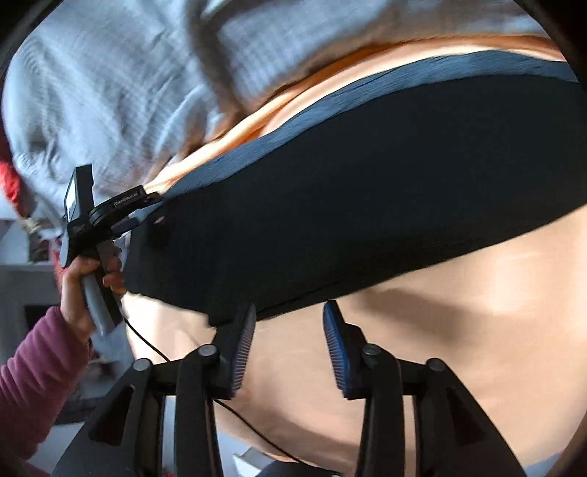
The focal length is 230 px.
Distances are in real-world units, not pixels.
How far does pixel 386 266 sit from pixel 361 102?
0.14 meters

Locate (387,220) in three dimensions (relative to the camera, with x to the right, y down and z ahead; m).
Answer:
(0.069, -0.020, 0.150)

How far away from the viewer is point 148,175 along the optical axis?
377mm

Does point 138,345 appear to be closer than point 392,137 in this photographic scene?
No

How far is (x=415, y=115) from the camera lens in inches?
5.45

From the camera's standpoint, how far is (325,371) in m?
0.17

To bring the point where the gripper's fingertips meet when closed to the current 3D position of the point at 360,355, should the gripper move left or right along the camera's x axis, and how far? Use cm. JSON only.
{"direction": "right", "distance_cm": 2.6}

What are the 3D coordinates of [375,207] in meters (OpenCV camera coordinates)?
(0.063, -0.030, 0.156)

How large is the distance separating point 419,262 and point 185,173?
358 mm

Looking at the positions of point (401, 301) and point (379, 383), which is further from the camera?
point (401, 301)

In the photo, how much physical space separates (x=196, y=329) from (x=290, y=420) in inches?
6.96

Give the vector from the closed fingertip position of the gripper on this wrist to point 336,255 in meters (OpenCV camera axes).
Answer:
(0.034, -0.031, 0.043)

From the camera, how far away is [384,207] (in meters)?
0.15

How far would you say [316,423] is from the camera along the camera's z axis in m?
0.17

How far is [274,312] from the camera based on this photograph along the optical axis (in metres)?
0.20

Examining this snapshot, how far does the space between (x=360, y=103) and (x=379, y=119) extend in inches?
1.01

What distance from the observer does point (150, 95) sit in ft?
0.70

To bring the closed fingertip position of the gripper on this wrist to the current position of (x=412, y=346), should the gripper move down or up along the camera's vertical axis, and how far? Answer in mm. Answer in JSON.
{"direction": "down", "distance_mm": 32}

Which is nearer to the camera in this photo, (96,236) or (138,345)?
(96,236)

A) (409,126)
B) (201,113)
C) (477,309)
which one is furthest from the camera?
(201,113)

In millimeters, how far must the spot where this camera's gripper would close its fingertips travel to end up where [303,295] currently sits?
59

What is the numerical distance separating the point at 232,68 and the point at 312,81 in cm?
9.5

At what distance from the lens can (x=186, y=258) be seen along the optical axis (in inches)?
11.38

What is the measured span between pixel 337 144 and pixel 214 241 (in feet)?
0.58

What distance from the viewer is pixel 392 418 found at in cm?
4.5

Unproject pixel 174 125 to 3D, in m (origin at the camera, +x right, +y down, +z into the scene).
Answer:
(-0.164, -0.176, 0.260)

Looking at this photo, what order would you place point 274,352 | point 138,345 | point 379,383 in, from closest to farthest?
point 379,383
point 274,352
point 138,345
